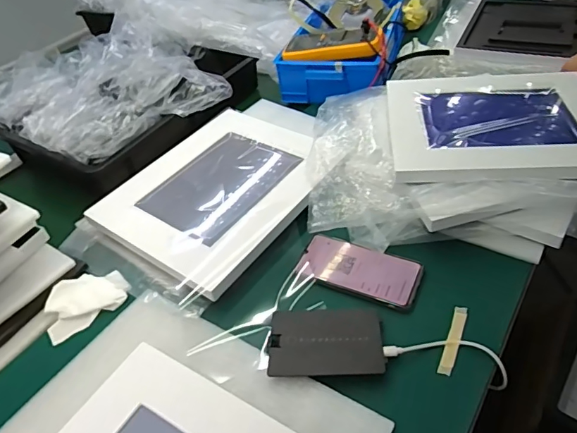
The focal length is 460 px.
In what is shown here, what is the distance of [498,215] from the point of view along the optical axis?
1.828 ft

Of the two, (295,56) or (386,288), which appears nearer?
(386,288)

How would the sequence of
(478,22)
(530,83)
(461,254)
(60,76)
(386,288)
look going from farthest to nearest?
(478,22), (60,76), (530,83), (461,254), (386,288)

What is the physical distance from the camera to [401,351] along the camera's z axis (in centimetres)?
46.9

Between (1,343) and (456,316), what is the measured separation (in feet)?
1.711

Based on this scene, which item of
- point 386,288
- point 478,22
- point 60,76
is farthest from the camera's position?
point 478,22

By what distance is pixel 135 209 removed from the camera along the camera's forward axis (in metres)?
0.647

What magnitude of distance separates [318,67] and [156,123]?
0.954 feet

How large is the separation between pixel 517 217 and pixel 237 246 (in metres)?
0.349

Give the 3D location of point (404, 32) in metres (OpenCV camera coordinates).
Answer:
(0.260, -0.410, 1.005)

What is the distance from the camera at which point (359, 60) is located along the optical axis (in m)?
0.777

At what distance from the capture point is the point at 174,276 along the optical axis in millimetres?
588

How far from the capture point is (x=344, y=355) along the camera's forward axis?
0.468 m

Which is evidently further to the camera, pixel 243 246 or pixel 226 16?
pixel 226 16

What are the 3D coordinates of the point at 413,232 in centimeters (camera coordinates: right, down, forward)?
(15.7, 2.0, 57.4)

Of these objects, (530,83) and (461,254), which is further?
(530,83)

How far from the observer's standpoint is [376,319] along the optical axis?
0.504m

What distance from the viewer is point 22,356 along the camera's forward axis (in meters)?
0.539

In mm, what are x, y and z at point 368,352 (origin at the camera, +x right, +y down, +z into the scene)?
(81, 137, 467)

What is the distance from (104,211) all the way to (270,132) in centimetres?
27.2

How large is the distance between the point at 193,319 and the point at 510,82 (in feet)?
1.980

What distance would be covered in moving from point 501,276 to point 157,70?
2.096 feet

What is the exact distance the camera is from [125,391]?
0.458 meters
